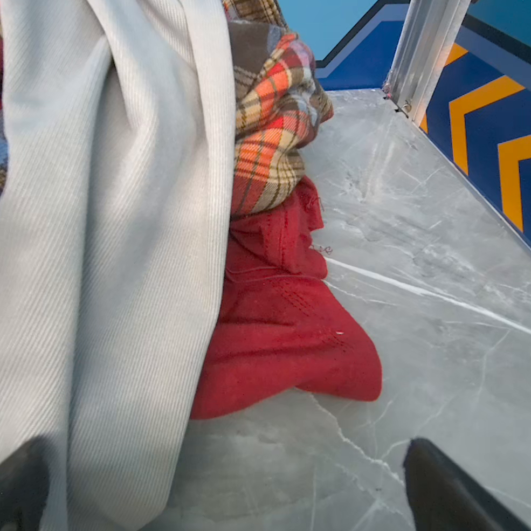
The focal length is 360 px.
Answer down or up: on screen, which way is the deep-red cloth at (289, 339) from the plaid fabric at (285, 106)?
down
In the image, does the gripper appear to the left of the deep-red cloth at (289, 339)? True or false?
True.
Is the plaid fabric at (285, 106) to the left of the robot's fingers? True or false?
False.
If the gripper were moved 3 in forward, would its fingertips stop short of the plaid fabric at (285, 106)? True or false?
True.
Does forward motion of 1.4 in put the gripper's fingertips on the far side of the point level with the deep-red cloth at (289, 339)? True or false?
False.
